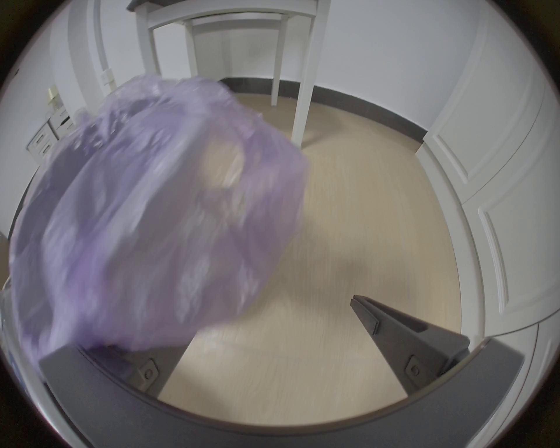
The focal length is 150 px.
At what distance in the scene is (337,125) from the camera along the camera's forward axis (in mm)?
550

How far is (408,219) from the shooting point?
0.347 m

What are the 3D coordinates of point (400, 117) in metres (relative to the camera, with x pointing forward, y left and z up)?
(0.577, -0.660, 0.586)

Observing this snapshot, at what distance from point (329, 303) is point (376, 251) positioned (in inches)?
6.16

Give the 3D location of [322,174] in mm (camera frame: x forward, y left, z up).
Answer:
(387, -114, 134)

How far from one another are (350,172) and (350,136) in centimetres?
23.5

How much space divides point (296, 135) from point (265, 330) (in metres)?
0.460

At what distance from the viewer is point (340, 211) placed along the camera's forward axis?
33.5 cm

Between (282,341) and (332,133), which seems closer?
(282,341)

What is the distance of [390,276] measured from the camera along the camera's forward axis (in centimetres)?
26.8

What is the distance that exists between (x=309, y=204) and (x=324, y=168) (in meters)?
0.144

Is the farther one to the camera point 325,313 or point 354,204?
point 354,204

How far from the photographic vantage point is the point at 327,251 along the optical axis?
0.936 ft

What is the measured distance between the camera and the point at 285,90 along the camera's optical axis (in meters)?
0.632

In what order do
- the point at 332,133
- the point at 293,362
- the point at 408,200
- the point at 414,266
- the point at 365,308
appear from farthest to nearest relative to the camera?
the point at 332,133
the point at 408,200
the point at 414,266
the point at 293,362
the point at 365,308

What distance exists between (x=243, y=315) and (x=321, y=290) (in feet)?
0.463

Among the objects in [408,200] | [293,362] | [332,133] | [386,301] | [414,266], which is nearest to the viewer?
[293,362]

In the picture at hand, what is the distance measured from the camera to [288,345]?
20.2 centimetres

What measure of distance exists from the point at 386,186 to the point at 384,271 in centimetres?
26.9

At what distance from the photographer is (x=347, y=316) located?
0.229 metres

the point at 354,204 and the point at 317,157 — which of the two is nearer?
the point at 354,204

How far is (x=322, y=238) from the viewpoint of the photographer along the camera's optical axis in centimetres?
29.8

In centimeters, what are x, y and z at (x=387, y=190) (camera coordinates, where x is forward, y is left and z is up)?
(38.9, -32.3, 10.0)
